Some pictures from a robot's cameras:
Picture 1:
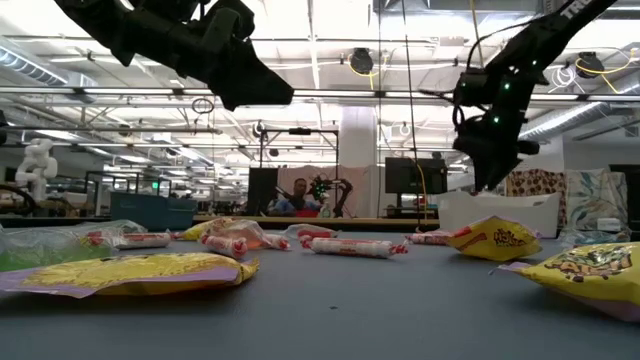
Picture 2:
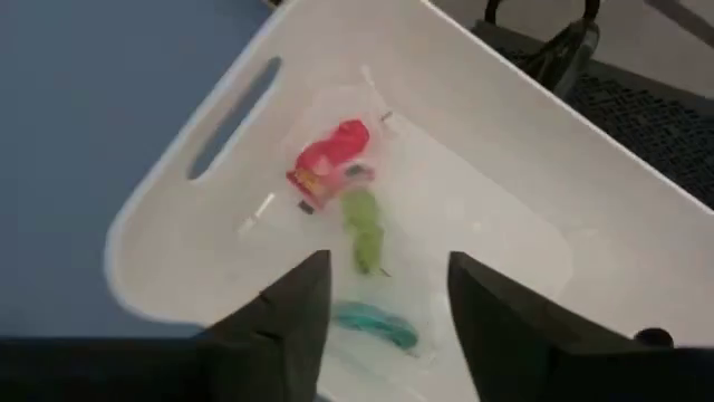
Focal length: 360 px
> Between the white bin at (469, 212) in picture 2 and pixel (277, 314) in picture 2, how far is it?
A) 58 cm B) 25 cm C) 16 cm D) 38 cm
C) 16 cm
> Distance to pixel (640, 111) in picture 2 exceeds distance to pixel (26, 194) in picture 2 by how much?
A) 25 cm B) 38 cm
B) 38 cm
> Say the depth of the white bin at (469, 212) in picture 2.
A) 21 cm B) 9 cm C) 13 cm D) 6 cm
A) 21 cm
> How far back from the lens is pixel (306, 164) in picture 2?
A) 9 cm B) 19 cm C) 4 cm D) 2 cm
B) 19 cm
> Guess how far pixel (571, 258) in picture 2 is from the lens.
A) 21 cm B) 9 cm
A) 21 cm
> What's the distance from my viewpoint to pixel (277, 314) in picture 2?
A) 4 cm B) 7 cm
B) 7 cm
